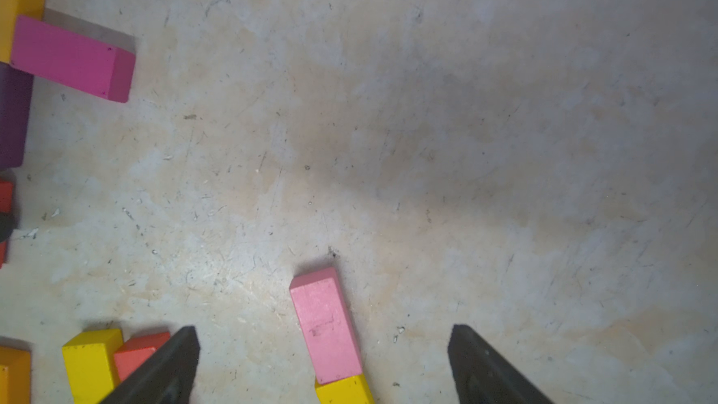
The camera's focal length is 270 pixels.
forward distance from the fingertips along the gripper's axis to the pale pink rectangular block	4.7 cm
